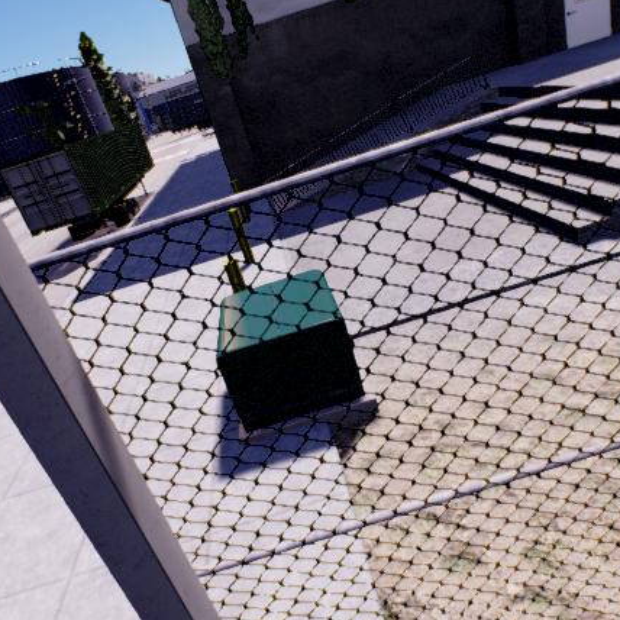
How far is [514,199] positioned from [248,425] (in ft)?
20.6

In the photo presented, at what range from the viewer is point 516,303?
613 cm

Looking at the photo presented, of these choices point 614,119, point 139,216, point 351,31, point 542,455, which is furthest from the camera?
point 139,216

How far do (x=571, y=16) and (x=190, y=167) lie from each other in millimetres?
20346

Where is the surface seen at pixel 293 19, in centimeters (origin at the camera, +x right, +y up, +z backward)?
(-53, 898, -1343)

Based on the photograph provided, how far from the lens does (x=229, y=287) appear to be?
28.9 ft

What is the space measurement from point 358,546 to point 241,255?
7.46 meters

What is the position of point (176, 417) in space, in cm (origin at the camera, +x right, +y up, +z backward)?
(-164, -128, -569)

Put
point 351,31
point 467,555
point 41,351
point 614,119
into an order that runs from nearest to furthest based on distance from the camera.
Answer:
point 41,351, point 467,555, point 614,119, point 351,31

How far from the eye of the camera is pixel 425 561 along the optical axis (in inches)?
144

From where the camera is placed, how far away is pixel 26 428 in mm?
1392

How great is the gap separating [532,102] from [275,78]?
14.4 metres

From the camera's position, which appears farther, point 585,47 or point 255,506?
point 585,47

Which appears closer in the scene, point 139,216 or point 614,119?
point 614,119

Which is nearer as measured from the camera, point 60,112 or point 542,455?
point 542,455

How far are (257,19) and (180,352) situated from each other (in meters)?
11.4

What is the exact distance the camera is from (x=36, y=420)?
139 centimetres

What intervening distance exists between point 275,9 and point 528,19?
7873 millimetres

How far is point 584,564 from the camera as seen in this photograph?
11.1ft

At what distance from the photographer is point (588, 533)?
3.53 metres

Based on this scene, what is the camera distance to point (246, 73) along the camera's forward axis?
13911 millimetres

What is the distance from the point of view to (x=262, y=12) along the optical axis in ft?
43.4

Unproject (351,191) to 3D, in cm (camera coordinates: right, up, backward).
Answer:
(111, 329, -1253)
